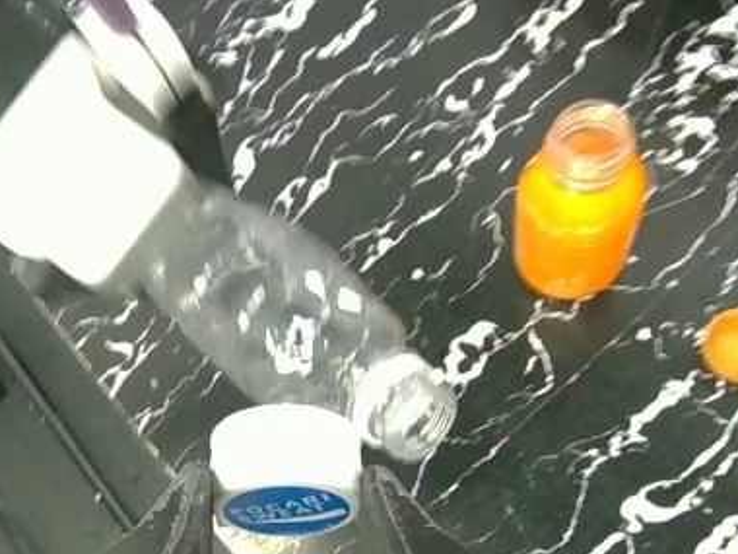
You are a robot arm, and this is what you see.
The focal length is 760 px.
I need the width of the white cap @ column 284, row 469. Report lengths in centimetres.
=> 2.7 cm
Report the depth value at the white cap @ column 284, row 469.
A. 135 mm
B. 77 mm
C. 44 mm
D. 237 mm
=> A.
